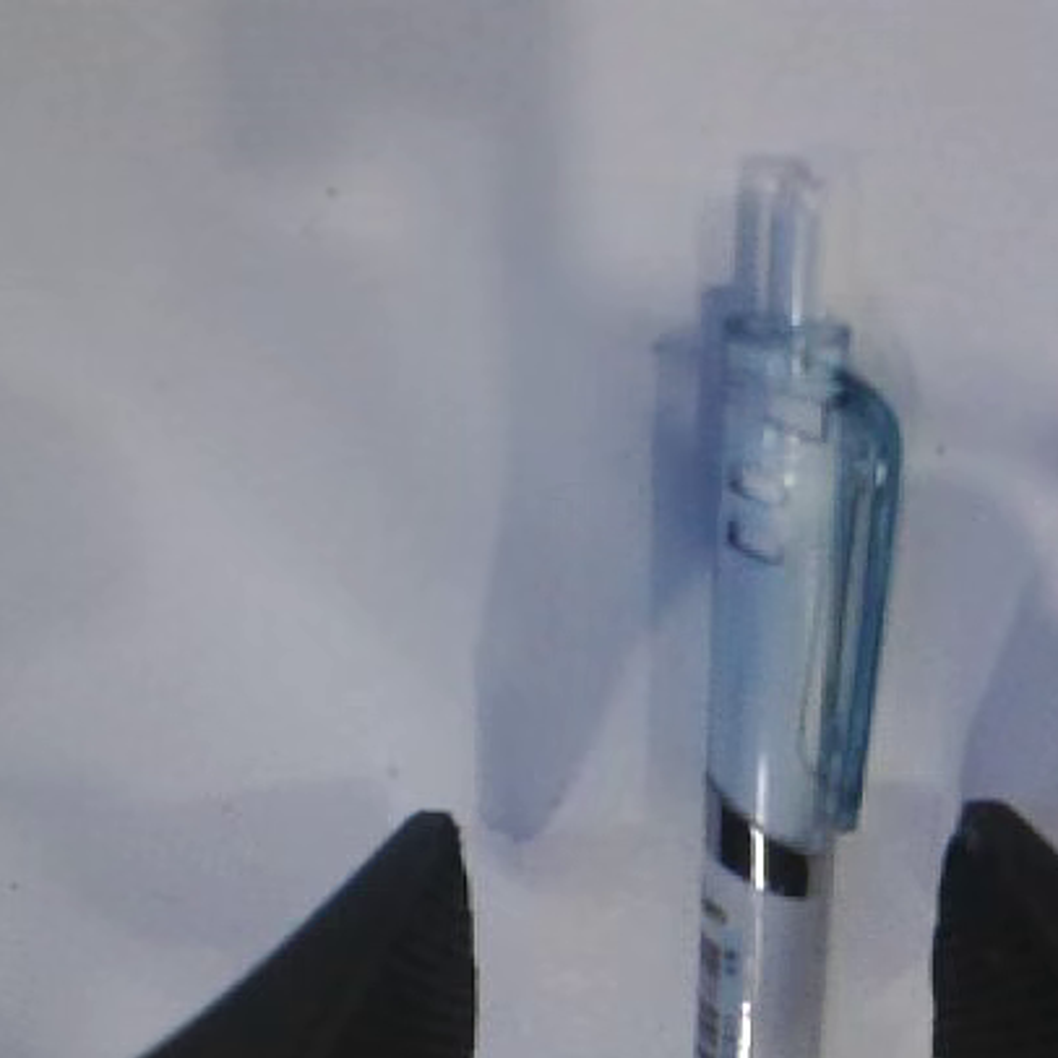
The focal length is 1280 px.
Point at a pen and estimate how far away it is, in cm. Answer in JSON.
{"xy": [809, 483], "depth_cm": 10.9}
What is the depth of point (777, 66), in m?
0.104
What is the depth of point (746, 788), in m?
0.119
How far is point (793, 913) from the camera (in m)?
0.124
